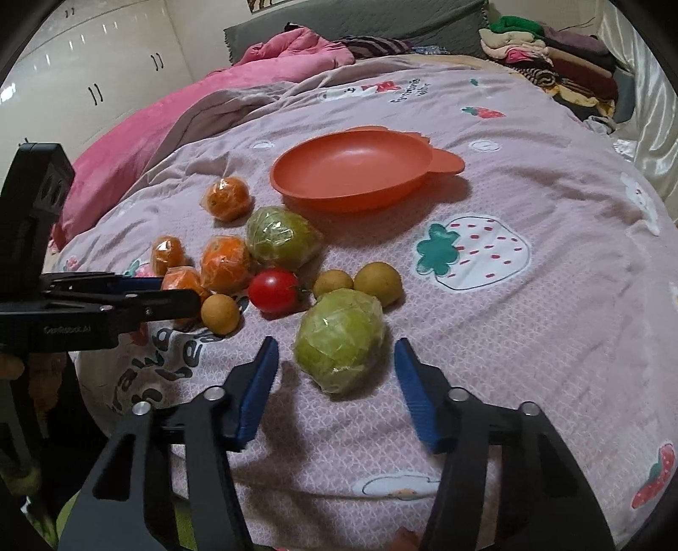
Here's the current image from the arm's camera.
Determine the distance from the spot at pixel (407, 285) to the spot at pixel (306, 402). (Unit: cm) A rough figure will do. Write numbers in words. eight centimetres
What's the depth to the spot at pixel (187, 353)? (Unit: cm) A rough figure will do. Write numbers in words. fourteen centimetres
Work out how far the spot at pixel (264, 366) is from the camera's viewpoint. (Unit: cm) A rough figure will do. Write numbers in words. nine centimetres
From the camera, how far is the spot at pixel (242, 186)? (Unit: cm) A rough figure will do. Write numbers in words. twenty-one centimetres
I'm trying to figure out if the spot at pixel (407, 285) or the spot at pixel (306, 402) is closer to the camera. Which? the spot at pixel (306, 402)
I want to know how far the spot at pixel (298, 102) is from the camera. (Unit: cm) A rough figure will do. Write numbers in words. forty-two centimetres
